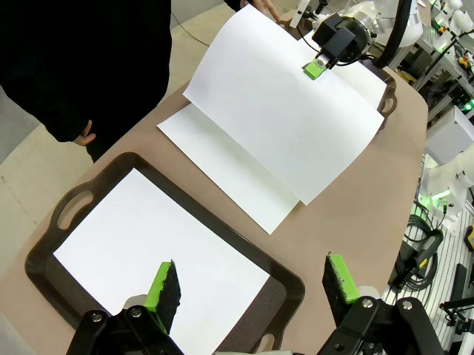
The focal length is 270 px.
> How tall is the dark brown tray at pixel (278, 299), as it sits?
It's 19 millimetres tall.
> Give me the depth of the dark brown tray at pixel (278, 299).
Estimated at 409 millimetres.
